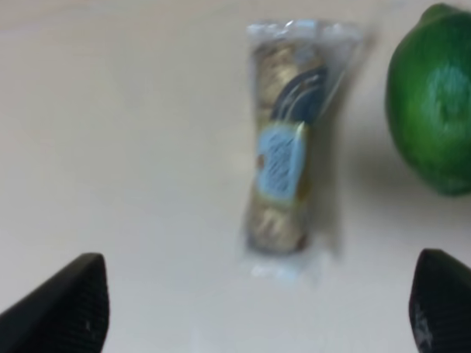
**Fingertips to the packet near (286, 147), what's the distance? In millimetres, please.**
96 mm

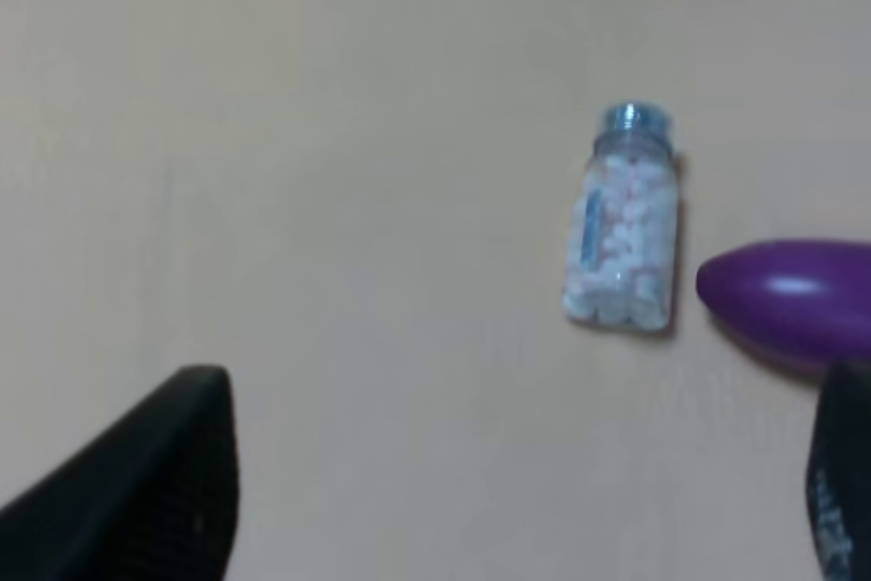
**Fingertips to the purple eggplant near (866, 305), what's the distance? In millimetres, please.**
263 mm

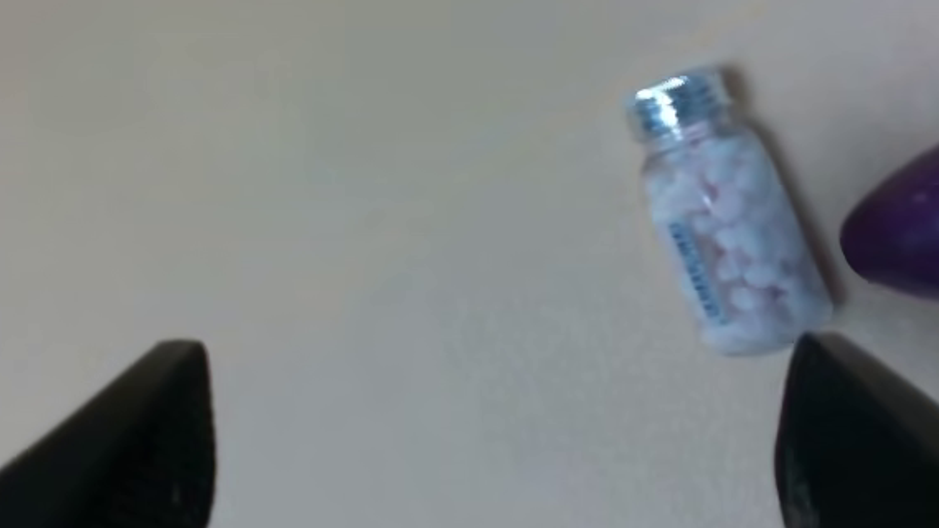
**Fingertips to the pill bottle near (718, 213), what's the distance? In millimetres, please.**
181 mm

